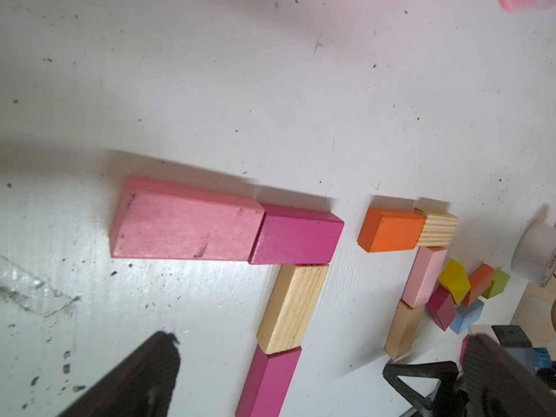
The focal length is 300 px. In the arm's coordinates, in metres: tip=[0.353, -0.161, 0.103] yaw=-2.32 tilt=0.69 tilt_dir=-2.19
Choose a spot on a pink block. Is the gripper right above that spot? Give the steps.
Pink block: pixel (184, 226)
Where the gripper would land: (230, 242)
Offset right in the picture: about -0.019 m
Offset up in the picture: about 0.016 m
Picture right, in the arm's axes = (cos(yaw), sin(yaw)) = (cos(-2.32), sin(-2.32)) = (-0.681, -0.732)
Picture up, in the arm's axes = (-sin(yaw), cos(yaw)) = (0.732, -0.681)
Move = offset right * picture right + offset up * picture up = -0.019 * (-0.681, -0.732) + 0.016 * (0.732, -0.681) = (0.025, 0.003) m
Goal = tip + move = (0.353, -0.161) + (0.025, 0.003) = (0.378, -0.158) m
Distance to move = sqrt(0.025^2 + 0.003^2) = 0.025 m
Lined up (within 0.02 m)? 0.025 >= 0.02, so no
